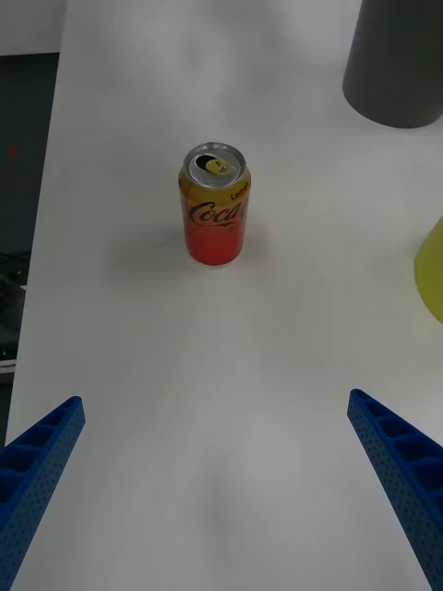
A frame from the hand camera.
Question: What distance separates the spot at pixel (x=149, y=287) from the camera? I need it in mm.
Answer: 388 mm

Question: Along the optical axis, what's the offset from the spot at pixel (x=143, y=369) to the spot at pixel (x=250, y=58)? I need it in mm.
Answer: 237 mm

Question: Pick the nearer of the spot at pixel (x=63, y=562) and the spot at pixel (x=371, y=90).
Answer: The spot at pixel (x=63, y=562)

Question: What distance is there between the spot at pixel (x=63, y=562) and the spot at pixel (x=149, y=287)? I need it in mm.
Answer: 247 mm

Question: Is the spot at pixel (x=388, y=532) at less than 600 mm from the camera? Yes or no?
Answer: Yes

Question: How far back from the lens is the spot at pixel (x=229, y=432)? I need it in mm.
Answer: 328 mm

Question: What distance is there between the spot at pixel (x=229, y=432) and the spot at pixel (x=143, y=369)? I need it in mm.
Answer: 99 mm

